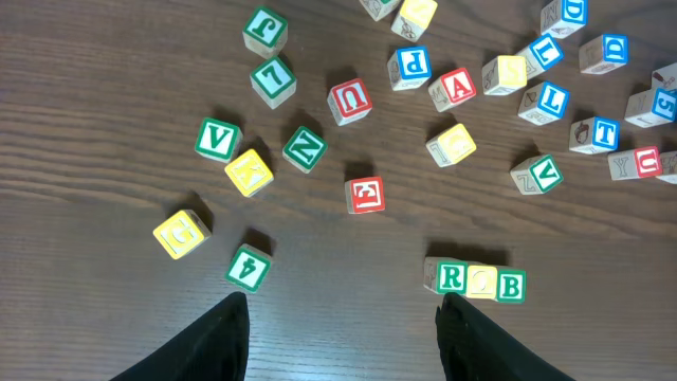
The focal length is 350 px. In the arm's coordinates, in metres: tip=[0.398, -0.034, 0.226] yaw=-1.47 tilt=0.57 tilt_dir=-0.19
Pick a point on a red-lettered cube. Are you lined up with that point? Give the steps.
Red-lettered cube: at (365, 199)
Going straight down, the gripper lands at: (295, 247)
Gap right in the image ≈ 0.059 m
Gap up in the image ≈ 0.044 m
Image right, in the arm's axes = (cos(yaw), sin(yaw)) = (cos(-1.47), sin(-1.47)) = (0.101, -0.995)
Image up, in the arm's axes = (-sin(yaw), cos(yaw)) = (0.995, 0.101)
Move = gap right * image right + gap up * image up = 0.059 * (0.101, -0.995) + 0.044 * (0.995, 0.101) = (0.050, -0.054) m
Target = tip + move = (0.398, -0.034) + (0.050, -0.054) = (0.448, -0.088) m
Distance to move = sqrt(0.050^2 + (-0.054)^2) = 0.074 m
Lined up (within 0.02 m)? 0.074 >= 0.02, so no
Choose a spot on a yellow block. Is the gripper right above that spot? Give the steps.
Yellow block: at (248, 170)
Going straight down, the gripper lands at: (295, 247)
Gap right in the image ≈ -0.043 m
Gap up in the image ≈ 0.067 m
Image right, in the arm's axes = (cos(yaw), sin(yaw)) = (cos(-1.47), sin(-1.47)) = (0.101, -0.995)
Image up, in the arm's axes = (-sin(yaw), cos(yaw)) = (0.995, 0.101)
Move = gap right * image right + gap up * image up = -0.043 * (0.101, -0.995) + 0.067 * (0.995, 0.101) = (0.062, 0.050) m
Target = tip + move = (0.398, -0.034) + (0.062, 0.050) = (0.460, 0.016) m
Distance to move = sqrt(0.062^2 + 0.050^2) = 0.080 m
Lined up (within 0.02 m)? 0.080 >= 0.02, so no
